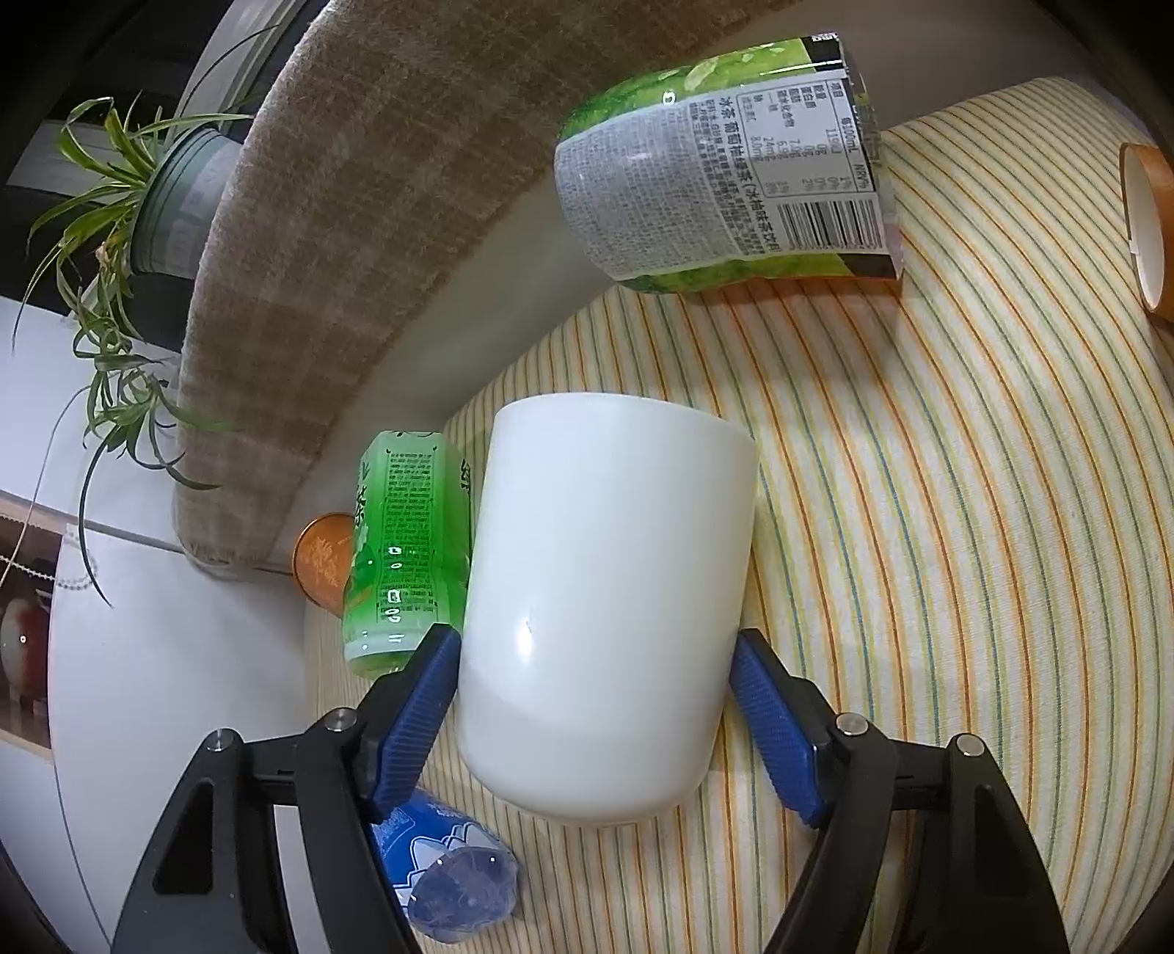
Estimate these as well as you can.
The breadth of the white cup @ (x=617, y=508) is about 6.2 cm.
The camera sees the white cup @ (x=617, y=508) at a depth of 8.5 cm.
